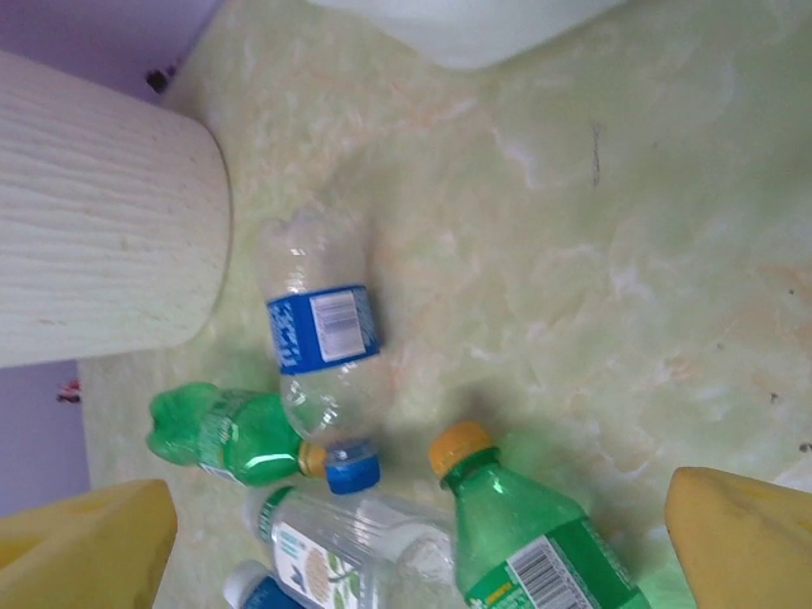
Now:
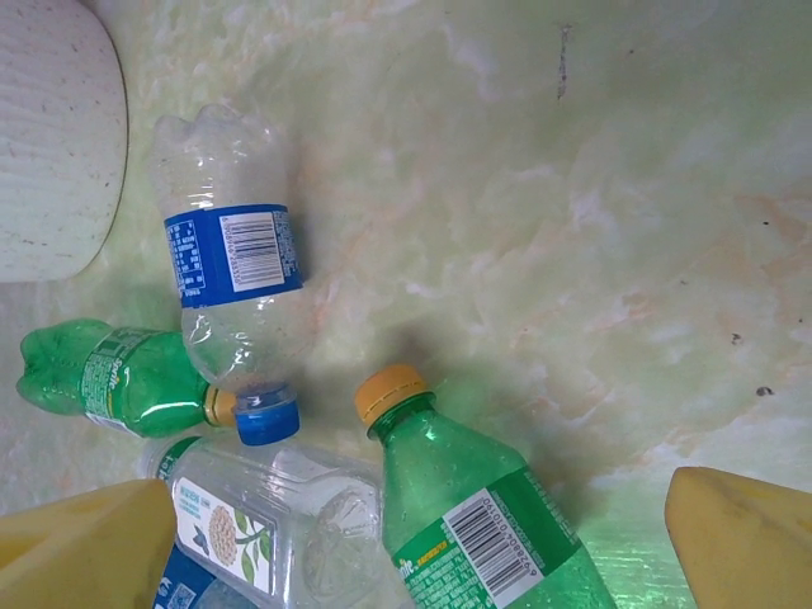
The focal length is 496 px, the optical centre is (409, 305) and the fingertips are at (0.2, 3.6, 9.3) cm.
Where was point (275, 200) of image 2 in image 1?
[355, 281]
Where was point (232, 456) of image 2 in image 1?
[323, 503]
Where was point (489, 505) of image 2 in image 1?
[548, 551]
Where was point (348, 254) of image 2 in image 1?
[418, 323]
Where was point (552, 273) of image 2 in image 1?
[599, 338]
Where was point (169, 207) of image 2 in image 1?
[269, 292]
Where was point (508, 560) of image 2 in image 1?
[567, 602]
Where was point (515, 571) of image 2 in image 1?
out of view
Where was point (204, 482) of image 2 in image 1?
[301, 527]
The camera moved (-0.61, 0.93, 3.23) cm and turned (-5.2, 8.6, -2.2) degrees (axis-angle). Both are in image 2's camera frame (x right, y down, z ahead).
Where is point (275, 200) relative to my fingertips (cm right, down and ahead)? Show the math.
Same point in image 1: (355, 281)
Lens distortion: small
With the camera's turn undone = (355, 281) rotated by (5.2, -8.6, 2.2) degrees = (279, 231)
Disparity in y = 231 - 200 = 31 px
Pixels from centre = 231 - 305 = -74 px
Depth = (focal length * move down - pixels from centre * move ahead) / disparity = (496 * 0.93 - (-74) * 3.23) / 31 = (461.28 - (-239.02)) / 31 = 700.3 / 31 = 22.6 cm
Right of the camera = (x - centre x) * depth / focal length = (275 - 409) * 22.6 / 496 = -6.1 cm
Down from the camera = (y - centre y) * depth / focal length = (200 - 305) * 22.6 / 496 = -4.8 cm
From the fingertips = (right, down, depth) - fingertips = (-6.1, -4.8, 22.6) - (0.2, 3.6, 9.3) = (-6.3, -8.4, 13.3) cm
Between the fingers? no
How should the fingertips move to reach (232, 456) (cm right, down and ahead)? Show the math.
Same point in image 1: (323, 503)
Lens distortion: small
With the camera's turn undone = (323, 503) rotated by (5.2, -8.6, 2.2) degrees = (241, 454)
Disparity in x = 241 - 232 = 9 px, too small to triangulate
Depth by eye: about 22.8 cm
Right of the camera = (x - centre x) * depth / focal length = (232 - 409) * 22.8 / 496 = -8.1 cm
Down from the camera = (y - centre y) * depth / focal length = (456 - 305) * 22.8 / 496 = 6.9 cm
From the fingertips = (right, down, depth) - fingertips = (-8.1, 6.9, 22.8) - (0.2, 3.6, 9.3) = (-8.3, 3.3, 13.5) cm
Between the fingers? no
